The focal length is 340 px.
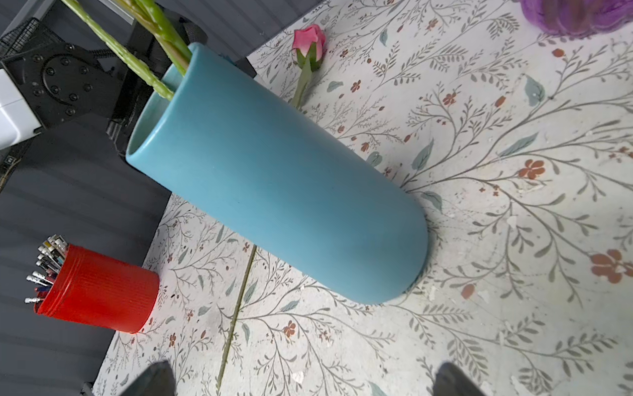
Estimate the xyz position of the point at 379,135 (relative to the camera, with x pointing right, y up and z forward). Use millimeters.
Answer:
(67, 65, 370)

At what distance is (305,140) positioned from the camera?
0.190 metres

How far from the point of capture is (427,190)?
301mm

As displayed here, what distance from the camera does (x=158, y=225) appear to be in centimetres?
78.0

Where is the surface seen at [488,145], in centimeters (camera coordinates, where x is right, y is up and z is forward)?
(13.9, 4.0, 27.8)

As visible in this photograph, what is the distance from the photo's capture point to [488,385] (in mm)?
214

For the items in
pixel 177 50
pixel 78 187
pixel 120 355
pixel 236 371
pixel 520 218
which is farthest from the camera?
pixel 78 187

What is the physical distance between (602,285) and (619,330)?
0.074 ft

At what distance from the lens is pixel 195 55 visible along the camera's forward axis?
158 millimetres

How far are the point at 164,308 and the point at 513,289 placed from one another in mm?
510

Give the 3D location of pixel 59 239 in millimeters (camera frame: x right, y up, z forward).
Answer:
(-406, -61, 512)

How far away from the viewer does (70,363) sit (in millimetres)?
639

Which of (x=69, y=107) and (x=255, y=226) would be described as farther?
(x=69, y=107)

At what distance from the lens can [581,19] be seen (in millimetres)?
243

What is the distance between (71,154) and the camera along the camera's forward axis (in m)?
0.664

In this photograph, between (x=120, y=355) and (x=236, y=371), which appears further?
(x=120, y=355)

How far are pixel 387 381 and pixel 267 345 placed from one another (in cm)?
14.4

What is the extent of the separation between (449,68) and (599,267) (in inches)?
8.41

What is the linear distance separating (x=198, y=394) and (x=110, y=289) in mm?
248

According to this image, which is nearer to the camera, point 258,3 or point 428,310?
point 428,310

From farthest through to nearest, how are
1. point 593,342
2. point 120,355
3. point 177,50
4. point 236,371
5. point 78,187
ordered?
point 78,187 → point 120,355 → point 236,371 → point 593,342 → point 177,50

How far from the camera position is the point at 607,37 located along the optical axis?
250 millimetres

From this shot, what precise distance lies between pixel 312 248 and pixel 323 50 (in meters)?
0.406
